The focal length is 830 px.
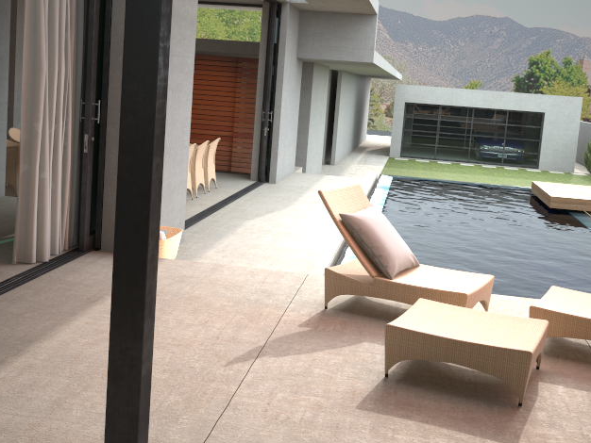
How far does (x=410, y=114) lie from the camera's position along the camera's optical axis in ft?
104

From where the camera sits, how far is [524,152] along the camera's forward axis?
103ft

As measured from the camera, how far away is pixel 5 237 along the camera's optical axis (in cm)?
728

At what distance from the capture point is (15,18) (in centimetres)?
1325

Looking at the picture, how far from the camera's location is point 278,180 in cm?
1546

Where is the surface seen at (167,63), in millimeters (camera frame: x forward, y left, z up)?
(2827, 438, 542)

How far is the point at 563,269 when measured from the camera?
31.1 ft

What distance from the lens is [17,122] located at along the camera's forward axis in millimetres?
13658

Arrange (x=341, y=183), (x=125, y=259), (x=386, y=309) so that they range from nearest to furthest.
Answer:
(x=125, y=259) < (x=386, y=309) < (x=341, y=183)

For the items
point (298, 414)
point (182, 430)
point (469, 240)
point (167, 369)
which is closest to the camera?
point (182, 430)

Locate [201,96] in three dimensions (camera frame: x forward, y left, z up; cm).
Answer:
(1976, 224, 299)

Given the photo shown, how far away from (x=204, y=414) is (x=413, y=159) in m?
28.3

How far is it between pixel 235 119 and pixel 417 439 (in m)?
16.3

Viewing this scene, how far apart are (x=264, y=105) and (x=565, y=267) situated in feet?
23.0

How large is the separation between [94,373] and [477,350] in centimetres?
197

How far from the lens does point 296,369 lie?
4610mm

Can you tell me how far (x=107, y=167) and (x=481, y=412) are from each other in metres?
4.03

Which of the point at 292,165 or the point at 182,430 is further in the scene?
the point at 292,165

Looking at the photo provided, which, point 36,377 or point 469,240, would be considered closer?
point 36,377

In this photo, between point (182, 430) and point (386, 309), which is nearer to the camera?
point (182, 430)

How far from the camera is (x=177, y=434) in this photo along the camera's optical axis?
366cm

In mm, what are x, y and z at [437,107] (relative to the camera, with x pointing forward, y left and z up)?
(31538, -5371, 4312)

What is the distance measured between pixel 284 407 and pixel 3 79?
21.5 feet
